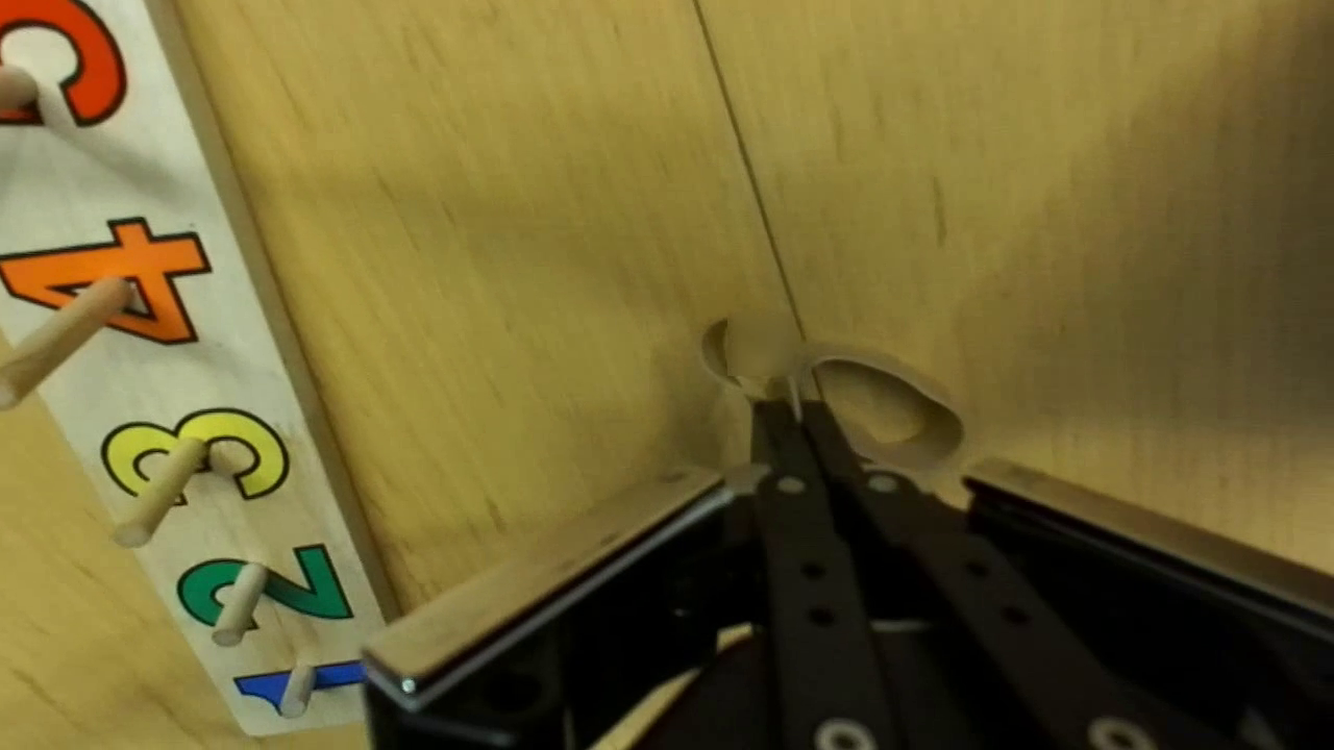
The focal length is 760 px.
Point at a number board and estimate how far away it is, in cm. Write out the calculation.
Position in the image: (208, 379)
Endpoints: (48, 410), (287, 321)
Apparent size = √((287 - 48)² + (410 - 321)²) = 255 px
Physical size ≈ 5.9 cm
Depth = focal length × physical size / apparent size = 760 × 5.9 / 255 = 17.6 cm
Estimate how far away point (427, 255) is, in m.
0.17
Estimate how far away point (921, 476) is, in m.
0.22
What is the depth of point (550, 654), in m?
0.09
